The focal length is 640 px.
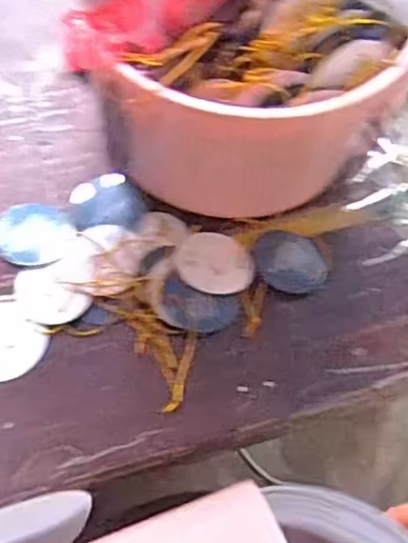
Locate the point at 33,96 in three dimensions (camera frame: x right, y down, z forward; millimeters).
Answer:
(-132, -136, 497)

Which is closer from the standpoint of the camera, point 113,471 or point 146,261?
point 113,471

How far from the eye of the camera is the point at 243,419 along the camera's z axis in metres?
0.398

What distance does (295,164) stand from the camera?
0.445 meters

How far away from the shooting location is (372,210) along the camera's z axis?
476 millimetres

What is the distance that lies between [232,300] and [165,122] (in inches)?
4.98

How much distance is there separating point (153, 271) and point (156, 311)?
0.027 m

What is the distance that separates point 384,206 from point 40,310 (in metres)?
0.260

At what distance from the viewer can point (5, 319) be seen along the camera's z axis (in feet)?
1.358

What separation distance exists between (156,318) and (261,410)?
3.48 inches

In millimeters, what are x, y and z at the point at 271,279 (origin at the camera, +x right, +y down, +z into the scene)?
(46, 5, 439)

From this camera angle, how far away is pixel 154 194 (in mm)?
456

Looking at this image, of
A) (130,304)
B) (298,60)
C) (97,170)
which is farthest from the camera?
(97,170)

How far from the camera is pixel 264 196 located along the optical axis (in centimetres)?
45.5

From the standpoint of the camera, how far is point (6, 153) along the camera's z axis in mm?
472

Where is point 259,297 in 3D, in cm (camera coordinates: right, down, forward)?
(3.8, 1.8, 43.4)

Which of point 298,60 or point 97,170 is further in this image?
point 97,170

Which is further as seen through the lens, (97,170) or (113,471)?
(97,170)

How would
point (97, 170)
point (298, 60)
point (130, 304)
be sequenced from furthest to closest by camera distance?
point (97, 170)
point (130, 304)
point (298, 60)

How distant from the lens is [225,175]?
0.444m

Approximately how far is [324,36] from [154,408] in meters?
0.238

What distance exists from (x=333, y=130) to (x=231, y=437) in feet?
0.724

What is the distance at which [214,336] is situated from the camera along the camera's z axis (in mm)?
419
